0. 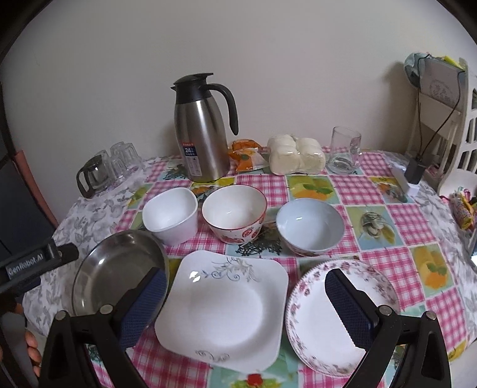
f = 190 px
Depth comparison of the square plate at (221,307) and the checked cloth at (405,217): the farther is the checked cloth.
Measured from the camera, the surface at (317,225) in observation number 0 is 12.6 inches away.
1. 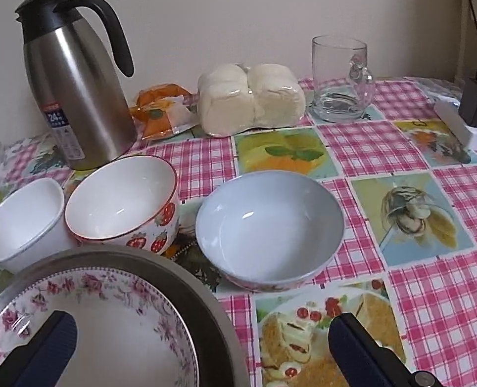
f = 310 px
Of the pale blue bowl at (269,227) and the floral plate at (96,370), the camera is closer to the floral plate.
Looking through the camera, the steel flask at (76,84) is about 13.4 inches away.
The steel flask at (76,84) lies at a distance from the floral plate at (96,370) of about 13.4 inches.
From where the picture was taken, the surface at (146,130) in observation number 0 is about 24.7 inches away.
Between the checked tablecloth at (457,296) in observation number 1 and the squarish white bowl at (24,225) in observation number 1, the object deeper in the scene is the squarish white bowl.
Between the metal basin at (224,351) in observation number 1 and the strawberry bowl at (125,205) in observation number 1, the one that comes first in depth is the metal basin.
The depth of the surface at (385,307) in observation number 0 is 2.1 inches.
